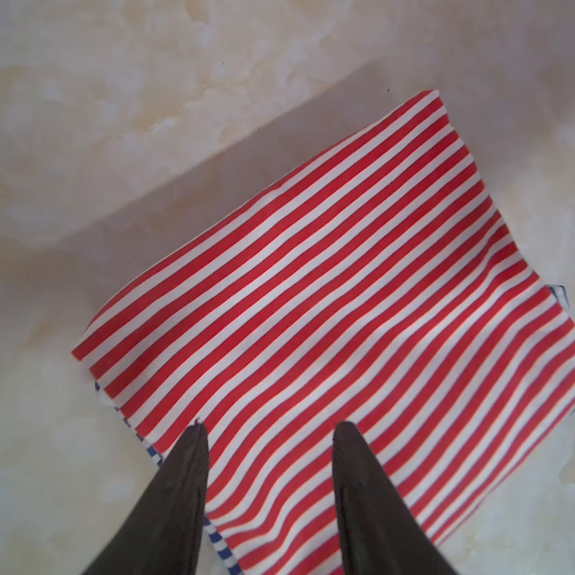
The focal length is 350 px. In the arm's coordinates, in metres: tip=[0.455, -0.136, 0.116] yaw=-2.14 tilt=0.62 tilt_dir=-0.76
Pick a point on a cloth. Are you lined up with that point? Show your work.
Cloth: at (360, 302)
Going straight down, the gripper lands at: (238, 387)
Offset right in the image ~ 0.064 m
Offset up in the image ~ 0.039 m
Image right, in the arm's axes = (cos(yaw), sin(yaw)) = (cos(-2.14), sin(-2.14)) = (-0.539, -0.842)
Image up, in the arm's axes = (-sin(yaw), cos(yaw)) = (0.842, -0.539)
Move = offset right * image right + offset up * image up = 0.064 * (-0.539, -0.842) + 0.039 * (0.842, -0.539) = (-0.002, -0.075) m
Goal = tip + move = (0.455, -0.136) + (-0.002, -0.075) = (0.453, -0.211) m
Length of the move = sqrt((-0.002)**2 + (-0.075)**2) = 0.075 m
Lined up (within 0.02 m)? 0.075 >= 0.02, so no
